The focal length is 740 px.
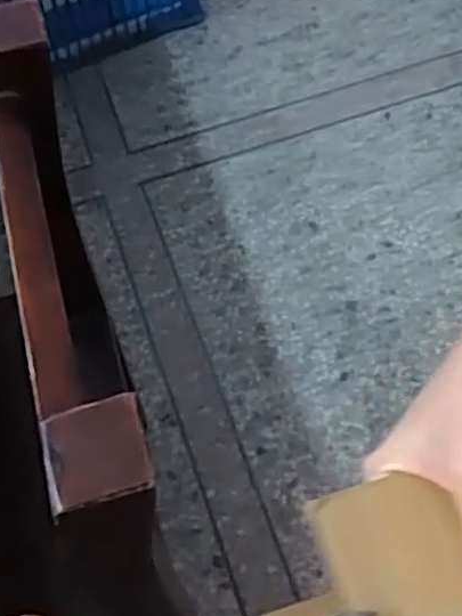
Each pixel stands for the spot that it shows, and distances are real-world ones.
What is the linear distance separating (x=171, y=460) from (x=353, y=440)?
0.297 m

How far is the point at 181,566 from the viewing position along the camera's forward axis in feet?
3.641

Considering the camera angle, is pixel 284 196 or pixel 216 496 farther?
pixel 284 196

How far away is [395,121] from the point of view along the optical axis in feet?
5.121

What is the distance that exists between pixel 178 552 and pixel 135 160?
78.9 centimetres

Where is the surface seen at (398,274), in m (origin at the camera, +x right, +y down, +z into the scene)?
(0.310, -0.062, 1.357)

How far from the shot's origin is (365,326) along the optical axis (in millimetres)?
1308

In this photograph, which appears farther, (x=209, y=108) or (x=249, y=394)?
(x=209, y=108)

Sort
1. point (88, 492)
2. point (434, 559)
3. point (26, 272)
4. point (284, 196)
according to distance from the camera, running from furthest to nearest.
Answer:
1. point (284, 196)
2. point (26, 272)
3. point (88, 492)
4. point (434, 559)

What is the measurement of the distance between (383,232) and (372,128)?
0.883 feet

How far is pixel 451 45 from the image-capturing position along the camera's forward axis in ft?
5.478

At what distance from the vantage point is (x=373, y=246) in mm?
1391

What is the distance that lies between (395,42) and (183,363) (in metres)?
0.926

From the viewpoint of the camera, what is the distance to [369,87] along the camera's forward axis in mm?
1607

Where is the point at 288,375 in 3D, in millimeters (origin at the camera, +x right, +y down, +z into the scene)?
(99, 116, 1267)

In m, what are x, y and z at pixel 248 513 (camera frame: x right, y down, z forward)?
(0.027, 0.320, 1.153)

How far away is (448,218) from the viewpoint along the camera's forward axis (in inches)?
55.94

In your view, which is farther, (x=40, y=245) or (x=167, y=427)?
(x=167, y=427)

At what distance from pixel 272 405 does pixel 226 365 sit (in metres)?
0.107

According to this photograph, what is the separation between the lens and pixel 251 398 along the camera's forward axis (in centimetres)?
124.8

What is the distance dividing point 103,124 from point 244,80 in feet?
1.052

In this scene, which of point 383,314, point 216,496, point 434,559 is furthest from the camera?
point 383,314

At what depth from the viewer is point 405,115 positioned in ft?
5.146
